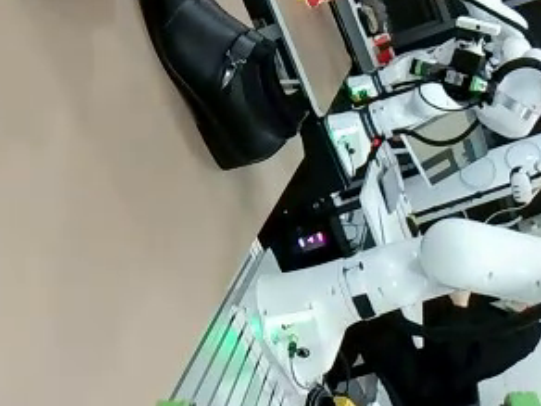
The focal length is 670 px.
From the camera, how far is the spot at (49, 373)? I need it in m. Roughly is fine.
Seen from the camera, the spot at (49, 373) lies at a depth of 0.40 m.
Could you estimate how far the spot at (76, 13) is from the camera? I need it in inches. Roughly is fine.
The camera is separated from the spot at (76, 13) by 23 in.
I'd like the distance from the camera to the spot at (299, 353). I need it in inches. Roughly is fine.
Seen from the camera, the spot at (299, 353) lies at a depth of 43 in.
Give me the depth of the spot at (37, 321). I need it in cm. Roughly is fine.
Along the camera's viewing axis, the spot at (37, 321) is 42 cm out.
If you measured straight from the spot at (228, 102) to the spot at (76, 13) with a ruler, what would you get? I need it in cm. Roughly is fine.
The 3D distance between the spot at (228, 102) and the spot at (76, 13) comes to 22 cm.
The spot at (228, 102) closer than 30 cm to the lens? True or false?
False.
